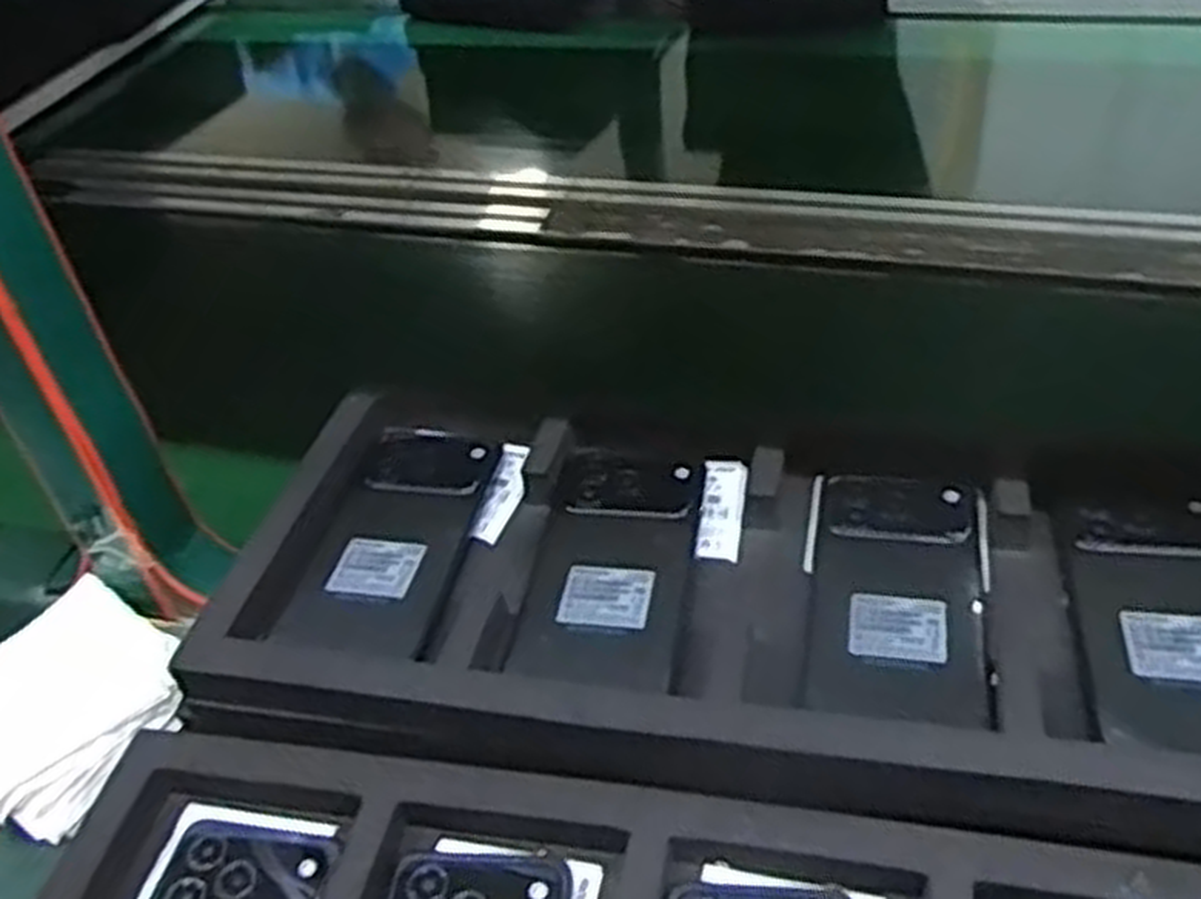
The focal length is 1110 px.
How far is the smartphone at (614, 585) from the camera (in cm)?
53.1
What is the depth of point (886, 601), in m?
0.49
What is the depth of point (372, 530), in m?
0.56
